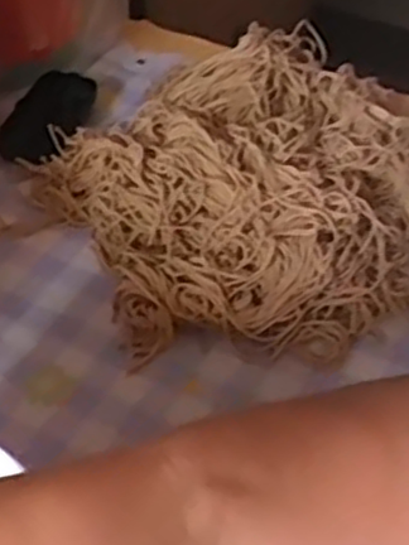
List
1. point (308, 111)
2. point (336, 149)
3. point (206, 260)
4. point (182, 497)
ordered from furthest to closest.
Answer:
1. point (308, 111)
2. point (336, 149)
3. point (206, 260)
4. point (182, 497)

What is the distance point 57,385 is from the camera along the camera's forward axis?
53.3 cm

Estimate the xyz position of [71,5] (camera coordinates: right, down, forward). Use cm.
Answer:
(-11.6, -23.4, 74.2)

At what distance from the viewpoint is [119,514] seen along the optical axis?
231 millimetres

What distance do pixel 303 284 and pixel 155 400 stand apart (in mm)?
121

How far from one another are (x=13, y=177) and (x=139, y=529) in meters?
0.47

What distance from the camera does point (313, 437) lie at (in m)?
0.28

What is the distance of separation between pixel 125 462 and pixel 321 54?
1.852 feet

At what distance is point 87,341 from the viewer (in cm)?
55.7

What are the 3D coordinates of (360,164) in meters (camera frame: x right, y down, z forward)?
(0.114, -0.079, 0.635)

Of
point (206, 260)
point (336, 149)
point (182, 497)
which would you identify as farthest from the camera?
point (336, 149)

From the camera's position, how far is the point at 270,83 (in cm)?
68.4

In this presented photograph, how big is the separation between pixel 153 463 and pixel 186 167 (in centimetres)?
36.4

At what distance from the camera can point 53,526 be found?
0.22 meters

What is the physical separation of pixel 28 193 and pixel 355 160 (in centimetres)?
24.6

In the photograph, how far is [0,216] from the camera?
641mm

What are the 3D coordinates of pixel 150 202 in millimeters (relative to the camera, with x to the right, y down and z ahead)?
(-37, -48, 583)

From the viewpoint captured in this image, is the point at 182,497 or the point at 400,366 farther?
the point at 400,366

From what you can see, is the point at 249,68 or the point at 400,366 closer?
the point at 400,366

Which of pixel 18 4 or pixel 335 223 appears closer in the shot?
pixel 335 223

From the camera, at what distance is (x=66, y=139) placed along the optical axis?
0.66 metres

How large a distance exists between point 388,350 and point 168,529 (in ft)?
1.16

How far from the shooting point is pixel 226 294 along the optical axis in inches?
21.81
